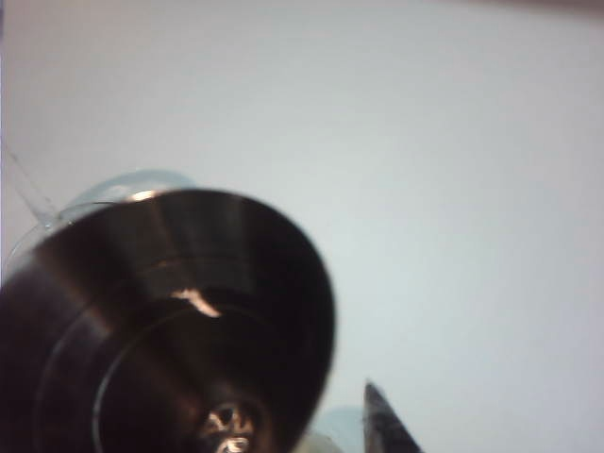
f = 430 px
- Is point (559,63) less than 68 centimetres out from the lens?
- Yes.
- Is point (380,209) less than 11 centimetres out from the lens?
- No.
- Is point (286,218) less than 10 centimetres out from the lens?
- No.
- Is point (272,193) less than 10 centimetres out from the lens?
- No.
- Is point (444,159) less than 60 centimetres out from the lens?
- Yes.
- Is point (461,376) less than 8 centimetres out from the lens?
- No.
